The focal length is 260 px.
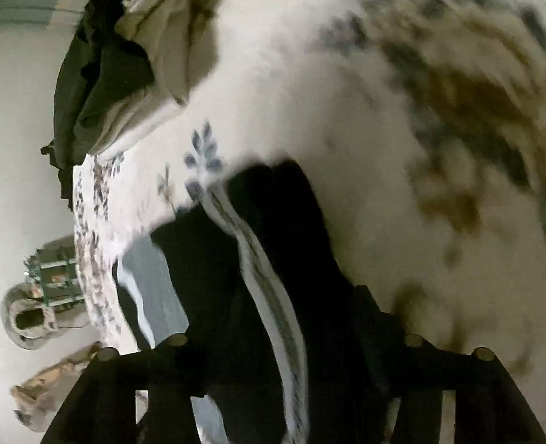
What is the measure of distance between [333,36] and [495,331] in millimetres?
244

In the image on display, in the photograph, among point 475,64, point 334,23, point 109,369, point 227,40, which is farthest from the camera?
point 227,40

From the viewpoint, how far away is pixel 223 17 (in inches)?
8.23

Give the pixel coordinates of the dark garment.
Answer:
[280,275]

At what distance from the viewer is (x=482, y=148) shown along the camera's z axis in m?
0.110

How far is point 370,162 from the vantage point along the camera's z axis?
0.157m

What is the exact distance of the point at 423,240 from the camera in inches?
5.49

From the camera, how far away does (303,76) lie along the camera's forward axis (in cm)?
17.6

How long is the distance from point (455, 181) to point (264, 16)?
0.215 metres

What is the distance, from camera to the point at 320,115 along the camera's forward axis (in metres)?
0.174

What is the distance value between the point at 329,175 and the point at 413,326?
0.406 feet

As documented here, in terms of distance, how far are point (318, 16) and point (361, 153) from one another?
124 mm

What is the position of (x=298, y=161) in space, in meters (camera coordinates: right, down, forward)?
(0.019, -0.045, 0.186)

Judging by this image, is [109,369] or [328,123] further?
[328,123]

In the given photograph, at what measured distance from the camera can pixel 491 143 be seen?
0.106 metres

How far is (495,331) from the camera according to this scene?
0.359 feet

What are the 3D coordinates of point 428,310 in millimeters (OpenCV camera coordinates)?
(102, 60, 141)

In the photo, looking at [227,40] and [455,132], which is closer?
[455,132]
